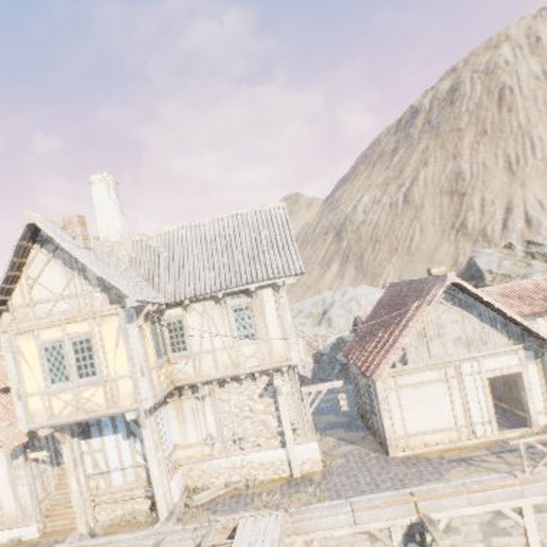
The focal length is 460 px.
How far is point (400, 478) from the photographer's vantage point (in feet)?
47.6

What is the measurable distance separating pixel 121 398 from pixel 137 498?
14.5 feet

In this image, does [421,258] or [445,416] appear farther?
[421,258]

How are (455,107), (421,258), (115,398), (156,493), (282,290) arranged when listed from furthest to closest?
(455,107) > (421,258) > (282,290) > (156,493) > (115,398)

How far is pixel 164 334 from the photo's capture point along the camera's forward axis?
16139 millimetres

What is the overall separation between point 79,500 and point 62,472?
3.54 metres

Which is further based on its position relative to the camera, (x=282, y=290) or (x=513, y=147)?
(x=513, y=147)

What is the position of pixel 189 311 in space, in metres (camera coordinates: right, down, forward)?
(-3.05, 1.42, 16.14)

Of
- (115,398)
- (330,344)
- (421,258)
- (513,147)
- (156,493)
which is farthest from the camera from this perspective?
(513,147)

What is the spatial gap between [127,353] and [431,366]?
413 inches

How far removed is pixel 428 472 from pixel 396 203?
217 ft

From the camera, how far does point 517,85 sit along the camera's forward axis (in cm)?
7648

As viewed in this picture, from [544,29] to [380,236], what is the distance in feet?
153

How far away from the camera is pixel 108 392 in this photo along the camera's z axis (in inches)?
511

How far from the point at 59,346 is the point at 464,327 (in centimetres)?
1346

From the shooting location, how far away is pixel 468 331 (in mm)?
16623

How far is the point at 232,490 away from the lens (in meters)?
15.8

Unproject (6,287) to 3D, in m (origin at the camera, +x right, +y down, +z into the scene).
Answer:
(-7.68, 0.43, 12.60)

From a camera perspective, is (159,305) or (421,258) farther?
(421,258)

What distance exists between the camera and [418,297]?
57.6 ft

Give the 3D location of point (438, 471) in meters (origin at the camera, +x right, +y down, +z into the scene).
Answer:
(5.16, 6.33, 14.60)

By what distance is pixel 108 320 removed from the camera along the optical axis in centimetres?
1312

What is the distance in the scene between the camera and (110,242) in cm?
1738
